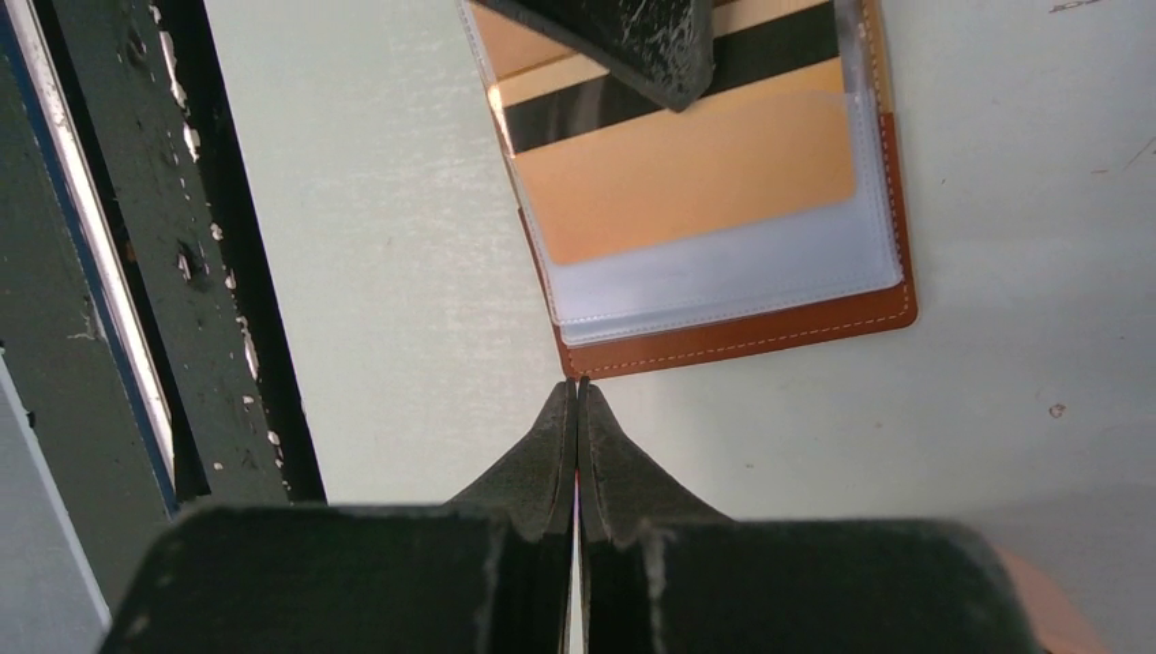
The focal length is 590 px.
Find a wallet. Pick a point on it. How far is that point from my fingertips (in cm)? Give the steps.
Where the fingertips would meet: pixel (576, 394), depth ≈ 14.9 cm
Wallet: pixel (712, 214), depth ≈ 15.8 cm
Forward = object depth − fingertip depth = 15.8 − 14.9 = 0.9 cm
Right of the fingertips ≈ 3.6 cm
Down from the fingertips ≈ -4.7 cm
Distance = √(forward² + right² + down²) = √(0.9² + 3.6² + (-4.7)²) = 6.0 cm
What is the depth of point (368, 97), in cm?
17.9
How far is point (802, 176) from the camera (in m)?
0.151
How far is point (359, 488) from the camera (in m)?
0.230
